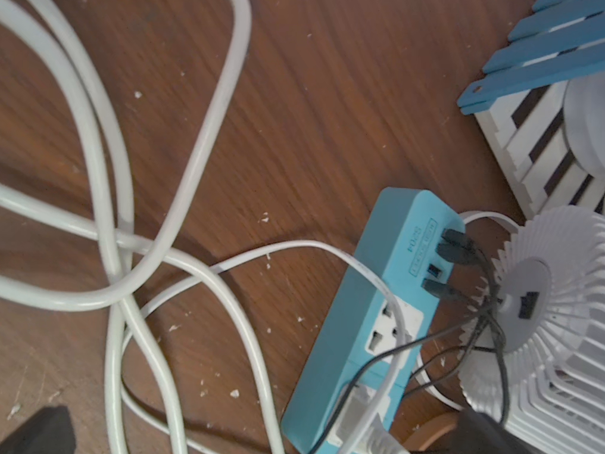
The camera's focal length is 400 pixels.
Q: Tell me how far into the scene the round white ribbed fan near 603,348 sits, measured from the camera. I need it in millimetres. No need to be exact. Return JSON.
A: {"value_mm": 179}
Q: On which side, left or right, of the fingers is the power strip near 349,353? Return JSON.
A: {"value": "right"}
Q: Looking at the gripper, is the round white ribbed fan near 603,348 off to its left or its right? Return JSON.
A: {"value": "right"}
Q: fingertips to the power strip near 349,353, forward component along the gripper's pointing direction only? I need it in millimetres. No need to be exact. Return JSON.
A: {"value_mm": 92}
